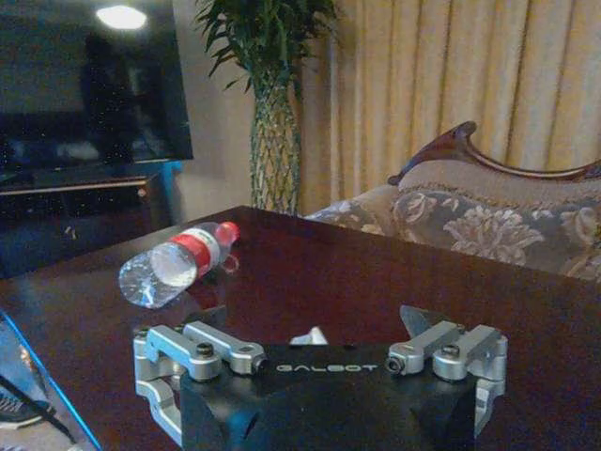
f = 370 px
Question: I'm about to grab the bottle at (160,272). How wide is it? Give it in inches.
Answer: Best guess: 2.2 inches.

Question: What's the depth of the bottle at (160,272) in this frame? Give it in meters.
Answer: 0.393 meters, roughly.

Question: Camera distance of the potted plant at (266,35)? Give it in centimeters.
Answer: About 181.0 centimeters.

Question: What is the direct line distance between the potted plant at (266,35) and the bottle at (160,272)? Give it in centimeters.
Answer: The distance is about 173.8 centimeters.

